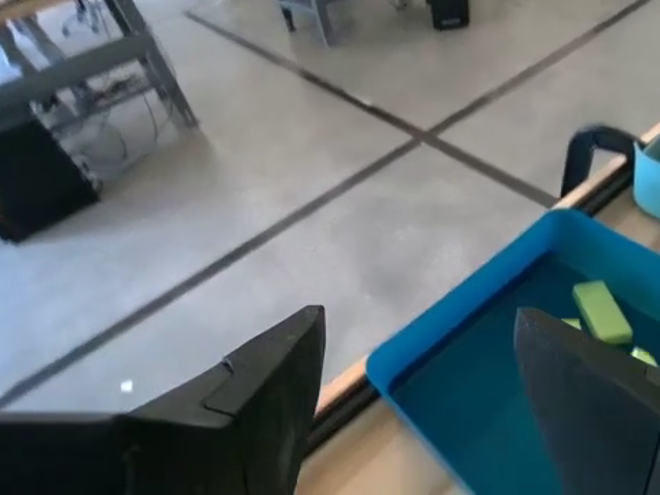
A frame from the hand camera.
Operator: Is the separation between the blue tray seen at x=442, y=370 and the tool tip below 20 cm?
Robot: no
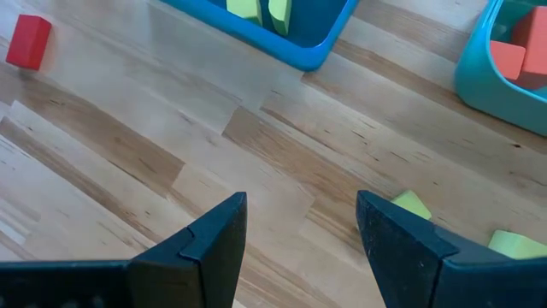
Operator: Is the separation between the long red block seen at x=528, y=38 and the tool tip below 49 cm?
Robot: yes
